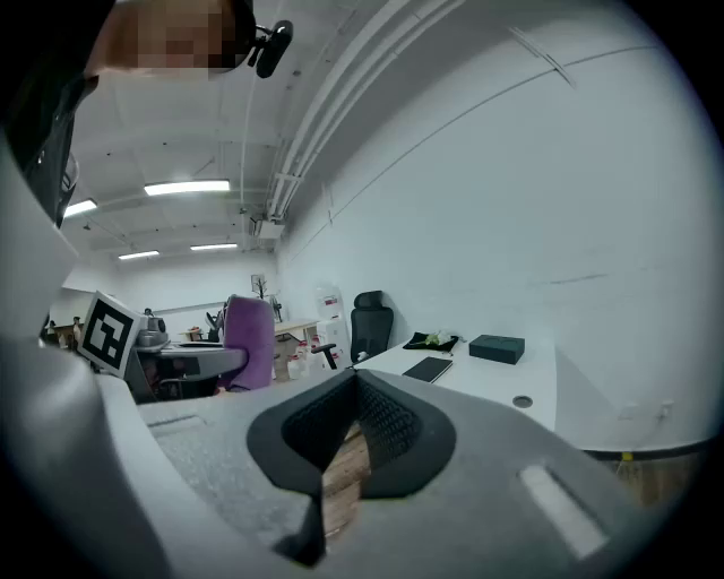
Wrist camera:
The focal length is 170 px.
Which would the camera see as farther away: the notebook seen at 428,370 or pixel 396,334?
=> Pixel 396,334
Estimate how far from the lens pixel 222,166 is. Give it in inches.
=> 86.7 inches
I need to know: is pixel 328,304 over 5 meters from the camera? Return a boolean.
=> False
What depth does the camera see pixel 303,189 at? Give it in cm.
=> 305.6 centimeters
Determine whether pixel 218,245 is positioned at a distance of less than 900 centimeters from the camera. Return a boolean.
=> True
